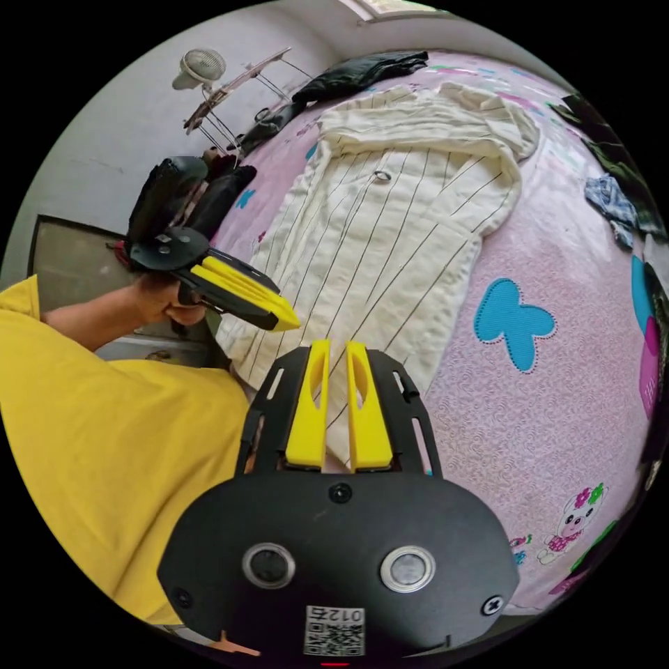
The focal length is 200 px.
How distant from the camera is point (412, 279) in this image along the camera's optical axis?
0.152 metres

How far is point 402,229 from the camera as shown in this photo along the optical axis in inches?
7.31

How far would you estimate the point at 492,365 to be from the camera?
13.8 cm

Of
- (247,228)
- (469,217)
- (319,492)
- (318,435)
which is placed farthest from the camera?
(247,228)

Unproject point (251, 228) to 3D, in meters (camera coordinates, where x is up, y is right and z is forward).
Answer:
(0.246, -0.182, 0.367)

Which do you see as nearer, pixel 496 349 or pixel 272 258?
pixel 496 349

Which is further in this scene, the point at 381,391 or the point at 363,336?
the point at 363,336

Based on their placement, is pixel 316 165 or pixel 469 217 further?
pixel 316 165

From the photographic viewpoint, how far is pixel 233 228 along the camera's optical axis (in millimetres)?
421

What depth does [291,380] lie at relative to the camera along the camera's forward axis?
8.6cm

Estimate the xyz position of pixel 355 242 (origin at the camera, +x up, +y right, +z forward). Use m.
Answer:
(0.112, 0.025, 0.206)

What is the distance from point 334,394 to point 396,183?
260mm

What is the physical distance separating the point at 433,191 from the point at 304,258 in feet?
0.596

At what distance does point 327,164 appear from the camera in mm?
262

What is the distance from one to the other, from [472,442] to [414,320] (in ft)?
0.407

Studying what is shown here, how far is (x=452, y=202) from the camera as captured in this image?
0.473 ft

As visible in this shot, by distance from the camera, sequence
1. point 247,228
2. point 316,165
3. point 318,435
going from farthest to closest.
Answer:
point 247,228
point 316,165
point 318,435

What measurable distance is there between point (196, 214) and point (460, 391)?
0.807 m

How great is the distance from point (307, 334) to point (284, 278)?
89 mm

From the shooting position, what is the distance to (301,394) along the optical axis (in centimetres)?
8.0

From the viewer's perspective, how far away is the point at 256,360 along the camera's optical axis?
256 mm

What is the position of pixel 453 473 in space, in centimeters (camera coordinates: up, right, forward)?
(-12.6, 11.3, 13.9)

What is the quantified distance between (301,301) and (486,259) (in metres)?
0.208
